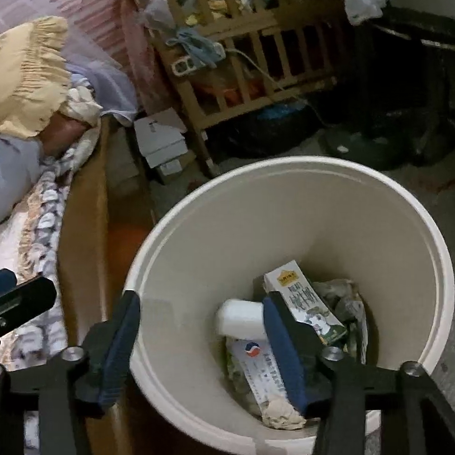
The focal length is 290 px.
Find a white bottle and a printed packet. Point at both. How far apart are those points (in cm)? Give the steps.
White bottle: at (241, 317), depth: about 29.8 cm
Printed packet: at (253, 365), depth: about 31.4 cm
Gap in the image plane: about 7.3 cm
Depth gap = 31.4 - 29.8 = 1.6 cm
Total distance = sqrt(gap in the image plane^2 + depth gap^2) = sqrt(7.3^2 + 1.6^2) = 7.5 cm
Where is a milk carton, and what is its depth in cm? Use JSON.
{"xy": [306, 296], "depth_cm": 32.2}
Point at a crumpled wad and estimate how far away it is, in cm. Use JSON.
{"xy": [281, 414], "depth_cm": 25.2}
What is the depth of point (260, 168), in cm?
28.7
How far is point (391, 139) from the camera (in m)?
0.840
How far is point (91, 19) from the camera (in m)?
1.111
